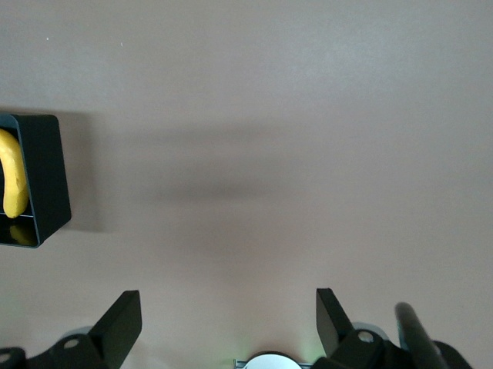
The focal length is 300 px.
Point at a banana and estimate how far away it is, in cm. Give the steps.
Location: (16, 196)
Opposite edges: (11, 134), (16, 217)
Apparent span = sqrt((16 - 11)^2 + (217 - 134)^2) = 83 px
True span ≈ 15.6 cm
Distance = focal length * true span / apparent span = 300 * 15.6 / 83 = 56.4 cm
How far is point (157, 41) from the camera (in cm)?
50.1
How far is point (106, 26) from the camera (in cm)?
50.3
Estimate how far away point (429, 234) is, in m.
0.547
